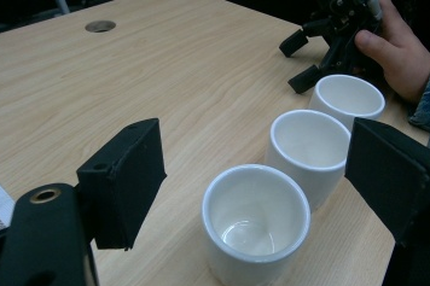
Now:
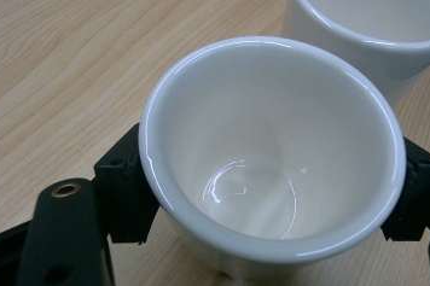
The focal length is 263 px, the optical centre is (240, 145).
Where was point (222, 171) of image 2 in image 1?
[231, 228]
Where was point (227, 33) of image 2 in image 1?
[236, 135]
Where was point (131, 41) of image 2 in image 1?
[174, 141]
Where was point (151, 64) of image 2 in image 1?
[187, 157]
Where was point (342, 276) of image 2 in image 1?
out of view
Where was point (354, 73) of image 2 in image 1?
[294, 184]
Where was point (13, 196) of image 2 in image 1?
hidden
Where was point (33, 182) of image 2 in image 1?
hidden
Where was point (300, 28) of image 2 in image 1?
[273, 155]
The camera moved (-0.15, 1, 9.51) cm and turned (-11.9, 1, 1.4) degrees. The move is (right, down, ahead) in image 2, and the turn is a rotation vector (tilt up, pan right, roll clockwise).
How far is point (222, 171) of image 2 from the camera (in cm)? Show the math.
Same point in image 1: (231, 228)
Lens distortion: small
Corrected for the turn = (231, 228) rotated by (11.9, -1, -1.4) degrees = (228, 171)
Parallax in x = 228 - 222 = 6 px, too small to triangulate
Estimated depth ≈ 11.7 cm
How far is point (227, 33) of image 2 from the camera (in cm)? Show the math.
Same point in image 1: (236, 135)
Lens distortion: small
Corrected for the turn = (236, 135) rotated by (11.9, -1, -1.4) degrees = (230, 79)
Parallax in y = 79 - 33 = 46 px
Pixels from centre = 79 - 145 = -66 px
Depth = (focal length * move down - pixels from centre * move ahead) / parallax = (263 * 1 - (-66) * 9.51) / 46 = (263 - (-627.66)) / 46 = 890.66 / 46 = 19.4 cm
